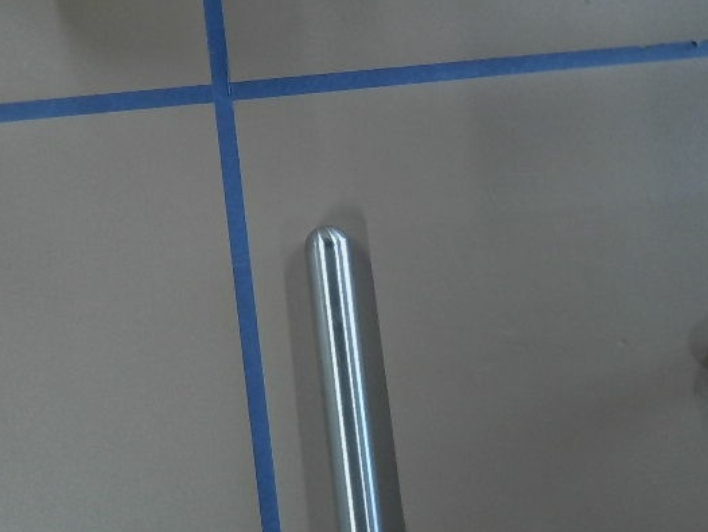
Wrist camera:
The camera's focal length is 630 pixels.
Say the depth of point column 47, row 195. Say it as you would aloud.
thirty-two centimetres
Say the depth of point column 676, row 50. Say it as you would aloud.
thirty-six centimetres
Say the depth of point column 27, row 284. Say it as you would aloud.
thirty-two centimetres
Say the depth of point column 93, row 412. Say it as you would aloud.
thirty-three centimetres
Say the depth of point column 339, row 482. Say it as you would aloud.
thirty-three centimetres
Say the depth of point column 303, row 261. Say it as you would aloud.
thirty-four centimetres
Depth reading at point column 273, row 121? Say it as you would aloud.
thirty-three centimetres
